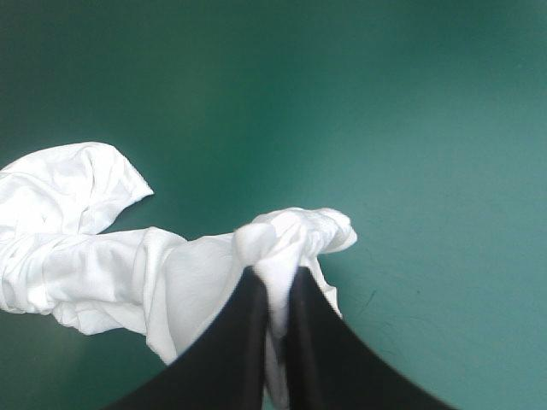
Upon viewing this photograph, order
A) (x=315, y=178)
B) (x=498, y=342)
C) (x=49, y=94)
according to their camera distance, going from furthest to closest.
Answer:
(x=49, y=94) > (x=315, y=178) > (x=498, y=342)

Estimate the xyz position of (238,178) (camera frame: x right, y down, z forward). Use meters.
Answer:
(-0.034, -0.006, 0.422)

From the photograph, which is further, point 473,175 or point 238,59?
point 238,59

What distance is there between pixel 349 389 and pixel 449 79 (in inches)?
16.33

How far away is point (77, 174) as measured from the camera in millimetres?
424

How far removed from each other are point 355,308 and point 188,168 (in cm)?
21.3

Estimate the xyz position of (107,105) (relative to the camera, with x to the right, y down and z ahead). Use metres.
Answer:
(-0.187, -0.090, 0.480)

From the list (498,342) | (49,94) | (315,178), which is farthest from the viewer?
(49,94)

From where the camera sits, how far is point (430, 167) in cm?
39.3

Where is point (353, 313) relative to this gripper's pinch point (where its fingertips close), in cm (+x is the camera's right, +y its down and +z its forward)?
(6.7, 7.7, 23.8)

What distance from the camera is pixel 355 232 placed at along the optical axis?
1.259 ft

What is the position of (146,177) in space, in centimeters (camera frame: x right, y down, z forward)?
(-13.1, -0.8, 44.0)

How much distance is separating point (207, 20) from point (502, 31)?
0.32 metres

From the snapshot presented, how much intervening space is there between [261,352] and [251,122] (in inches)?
14.76

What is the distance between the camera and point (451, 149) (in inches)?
15.59

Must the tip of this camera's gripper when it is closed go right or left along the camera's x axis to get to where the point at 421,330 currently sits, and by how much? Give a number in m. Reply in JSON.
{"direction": "right", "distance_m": 0.121}

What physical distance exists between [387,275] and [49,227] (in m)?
0.30

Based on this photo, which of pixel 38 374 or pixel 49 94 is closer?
pixel 38 374

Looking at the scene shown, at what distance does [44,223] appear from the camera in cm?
38.1

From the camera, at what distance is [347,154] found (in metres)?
0.41

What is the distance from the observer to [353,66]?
445 mm

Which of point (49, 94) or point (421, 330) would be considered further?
point (49, 94)

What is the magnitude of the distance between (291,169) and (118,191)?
176 mm

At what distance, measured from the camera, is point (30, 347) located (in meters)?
0.40

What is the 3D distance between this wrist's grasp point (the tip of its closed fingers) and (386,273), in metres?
0.27

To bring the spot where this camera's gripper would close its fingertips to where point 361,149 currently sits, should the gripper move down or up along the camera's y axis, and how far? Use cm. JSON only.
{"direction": "up", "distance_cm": 6.7}

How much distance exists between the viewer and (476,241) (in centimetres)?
36.4
